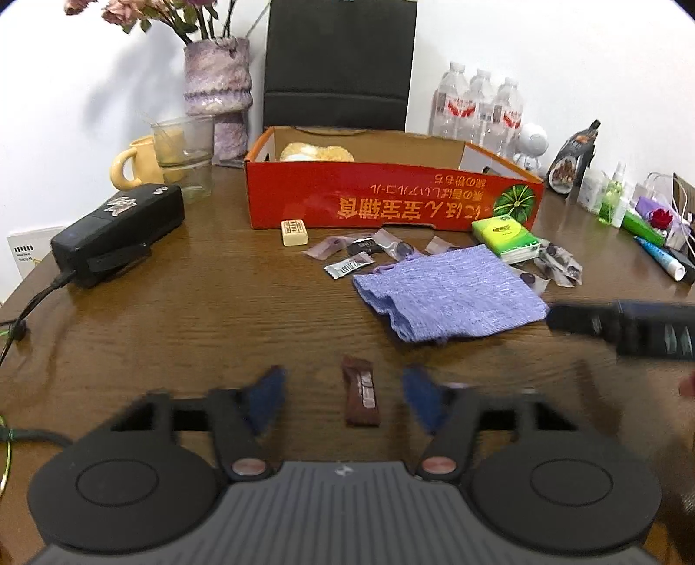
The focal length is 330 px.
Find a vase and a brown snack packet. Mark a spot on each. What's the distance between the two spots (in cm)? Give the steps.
Vase: at (216, 91), depth ≈ 43.9 cm
Brown snack packet: at (361, 391), depth ≈ 16.2 cm
Offset in the image plane ≈ 45.0 cm
Depth offset = 43.9 - 16.2 = 27.7 cm
Distance = √(offset in the image plane² + depth offset²) = √(45.0² + 27.7²) = 52.8 cm
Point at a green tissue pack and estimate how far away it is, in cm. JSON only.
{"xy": [506, 234], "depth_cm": 28.9}
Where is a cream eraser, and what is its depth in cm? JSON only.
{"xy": [294, 232], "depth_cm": 28.2}
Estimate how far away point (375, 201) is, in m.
0.301
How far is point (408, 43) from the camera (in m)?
0.421
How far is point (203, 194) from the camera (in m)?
0.369
